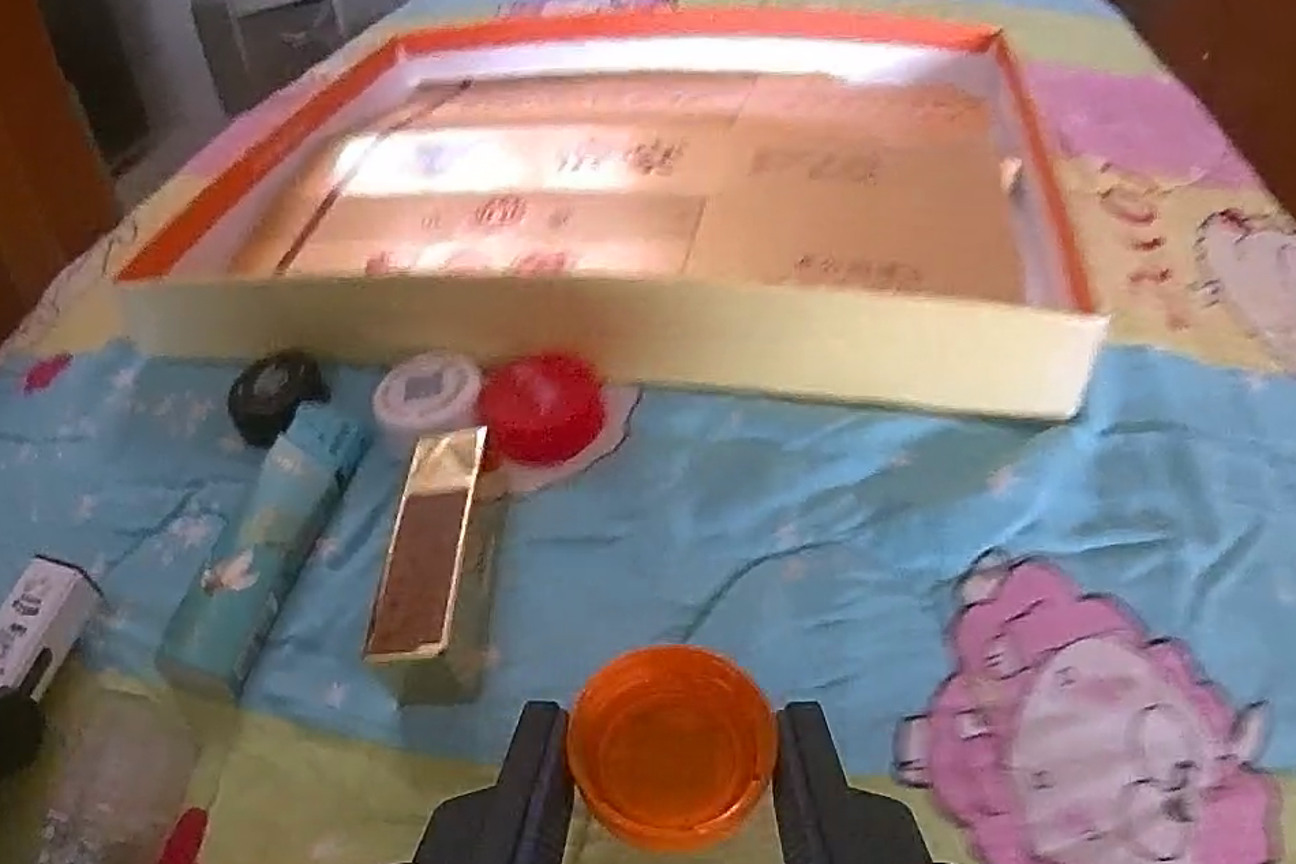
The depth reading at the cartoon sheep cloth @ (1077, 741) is 144 mm.
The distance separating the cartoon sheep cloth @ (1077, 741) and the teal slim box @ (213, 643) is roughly 180 mm.
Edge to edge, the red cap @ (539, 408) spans 31 mm.
